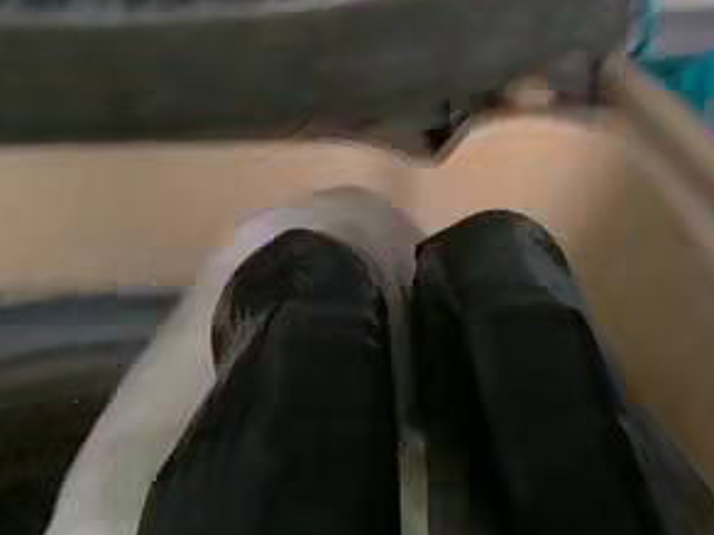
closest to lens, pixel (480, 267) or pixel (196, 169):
Pixel (480, 267).
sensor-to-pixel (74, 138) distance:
430 millimetres.
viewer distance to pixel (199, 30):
414 millimetres.
